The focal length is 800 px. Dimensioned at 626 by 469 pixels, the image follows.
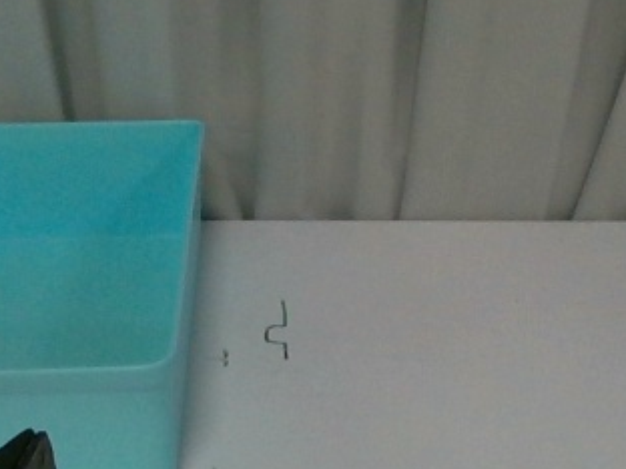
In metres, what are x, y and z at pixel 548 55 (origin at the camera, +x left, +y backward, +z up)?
(-0.166, -0.574, 0.126)

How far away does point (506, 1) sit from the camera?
55.3cm

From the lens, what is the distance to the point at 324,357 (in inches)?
21.66

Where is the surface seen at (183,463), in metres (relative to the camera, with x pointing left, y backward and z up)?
(0.072, -0.442, -0.129)

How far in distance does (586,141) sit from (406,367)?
0.227 meters

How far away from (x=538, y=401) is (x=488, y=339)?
0.082 m

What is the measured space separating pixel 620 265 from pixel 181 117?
382 millimetres

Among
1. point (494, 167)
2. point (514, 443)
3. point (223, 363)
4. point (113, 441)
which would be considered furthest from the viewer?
point (494, 167)

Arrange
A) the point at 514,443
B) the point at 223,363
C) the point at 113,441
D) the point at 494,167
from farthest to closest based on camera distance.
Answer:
the point at 494,167 > the point at 223,363 > the point at 514,443 > the point at 113,441

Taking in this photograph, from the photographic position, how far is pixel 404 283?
2.113ft

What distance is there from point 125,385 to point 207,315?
25.6cm

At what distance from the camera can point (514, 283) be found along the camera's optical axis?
0.659m

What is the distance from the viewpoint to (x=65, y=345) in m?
0.546

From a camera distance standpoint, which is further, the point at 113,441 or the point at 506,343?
the point at 506,343

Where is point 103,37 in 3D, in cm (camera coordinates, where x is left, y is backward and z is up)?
(14.4, -55.1, 13.5)

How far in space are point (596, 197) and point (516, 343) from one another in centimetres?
13.6

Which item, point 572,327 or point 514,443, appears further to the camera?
point 572,327

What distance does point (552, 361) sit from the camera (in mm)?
569

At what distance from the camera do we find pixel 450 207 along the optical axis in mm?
620

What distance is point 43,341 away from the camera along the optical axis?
1.805 feet

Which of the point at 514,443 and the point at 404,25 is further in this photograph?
the point at 404,25

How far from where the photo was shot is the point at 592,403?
1.702 feet

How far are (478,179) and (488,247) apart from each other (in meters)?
0.080
